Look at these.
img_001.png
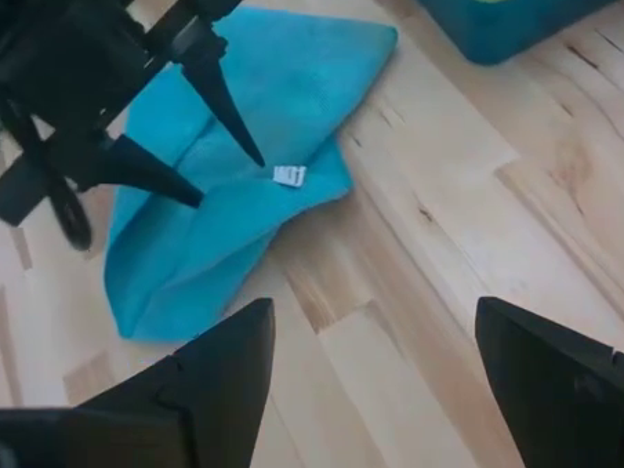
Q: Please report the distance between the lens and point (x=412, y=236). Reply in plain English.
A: Along the camera's viewing axis, point (x=412, y=236) is 0.292 meters out.
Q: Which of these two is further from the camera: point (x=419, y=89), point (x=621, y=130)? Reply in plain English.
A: Of point (x=419, y=89) and point (x=621, y=130), the more distant from the viewpoint is point (x=419, y=89).
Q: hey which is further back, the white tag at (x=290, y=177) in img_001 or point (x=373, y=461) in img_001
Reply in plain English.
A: Of the white tag at (x=290, y=177) in img_001 and point (x=373, y=461) in img_001, the one with the larger depth is the white tag at (x=290, y=177) in img_001.
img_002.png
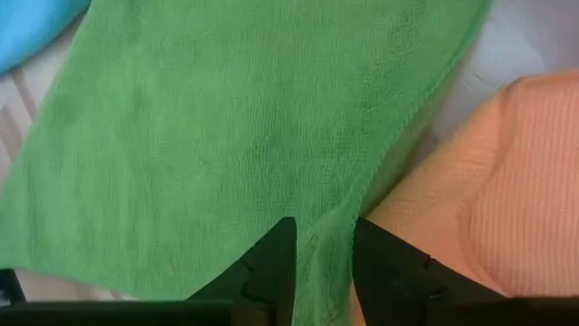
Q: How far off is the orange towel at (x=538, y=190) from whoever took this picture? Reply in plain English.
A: From where the picture was taken, the orange towel at (x=538, y=190) is about 0.112 meters away.
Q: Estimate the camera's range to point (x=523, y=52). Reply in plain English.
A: Along the camera's viewing axis, point (x=523, y=52) is 0.122 meters out.
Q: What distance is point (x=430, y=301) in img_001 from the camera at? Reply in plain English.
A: The range from the camera to point (x=430, y=301) in img_001 is 0.274 meters.
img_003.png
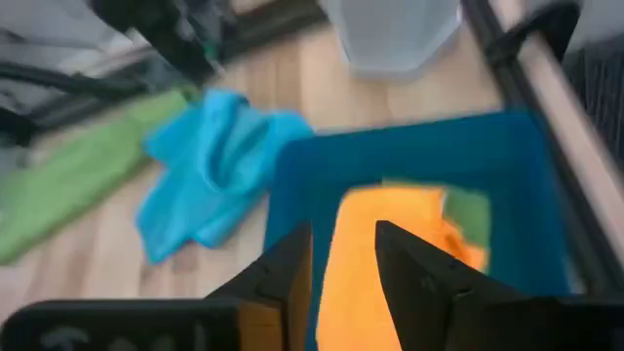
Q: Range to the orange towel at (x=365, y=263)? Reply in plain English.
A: The orange towel at (x=365, y=263) has a depth from the camera of 0.211 meters.
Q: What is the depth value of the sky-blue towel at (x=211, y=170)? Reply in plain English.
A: The distance between the camera and the sky-blue towel at (x=211, y=170) comes out to 0.324 meters.
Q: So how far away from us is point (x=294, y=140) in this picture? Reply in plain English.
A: Judging by eye, point (x=294, y=140) is 0.277 meters from the camera.
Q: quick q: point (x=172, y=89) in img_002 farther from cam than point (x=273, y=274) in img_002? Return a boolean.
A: True
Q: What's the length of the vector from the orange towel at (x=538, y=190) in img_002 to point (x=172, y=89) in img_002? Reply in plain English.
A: The distance of the orange towel at (x=538, y=190) in img_002 from point (x=172, y=89) in img_002 is about 0.176 meters.
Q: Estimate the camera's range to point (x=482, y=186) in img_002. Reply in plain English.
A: The depth of point (x=482, y=186) in img_002 is 0.119 meters.
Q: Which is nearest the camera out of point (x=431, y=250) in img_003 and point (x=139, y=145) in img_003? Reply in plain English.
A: Out of point (x=431, y=250) in img_003 and point (x=139, y=145) in img_003, closest to the camera is point (x=431, y=250) in img_003.
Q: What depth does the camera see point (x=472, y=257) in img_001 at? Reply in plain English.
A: The distance between the lens and point (x=472, y=257) in img_001 is 0.276 meters.
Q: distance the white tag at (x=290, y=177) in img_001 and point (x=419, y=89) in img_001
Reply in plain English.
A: Straight-line distance, the white tag at (x=290, y=177) in img_001 to point (x=419, y=89) in img_001: 0.120 meters.
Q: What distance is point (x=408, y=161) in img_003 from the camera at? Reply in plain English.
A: In camera coordinates, point (x=408, y=161) in img_003 has a depth of 0.279 meters.
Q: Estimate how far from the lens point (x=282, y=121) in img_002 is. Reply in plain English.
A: The z-distance from the camera to point (x=282, y=121) in img_002 is 0.161 meters.
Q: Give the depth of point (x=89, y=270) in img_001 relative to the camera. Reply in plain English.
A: The image puts point (x=89, y=270) in img_001 at a depth of 0.355 meters.
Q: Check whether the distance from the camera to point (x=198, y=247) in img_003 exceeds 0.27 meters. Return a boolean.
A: True
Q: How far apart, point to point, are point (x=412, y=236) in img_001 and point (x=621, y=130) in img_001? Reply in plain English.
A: The distance of point (x=412, y=236) in img_001 from point (x=621, y=130) in img_001 is about 0.150 meters.
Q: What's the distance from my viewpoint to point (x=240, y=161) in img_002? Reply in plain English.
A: The estimated depth of point (x=240, y=161) in img_002 from the camera is 0.171 meters.
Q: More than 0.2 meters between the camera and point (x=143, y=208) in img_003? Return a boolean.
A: True
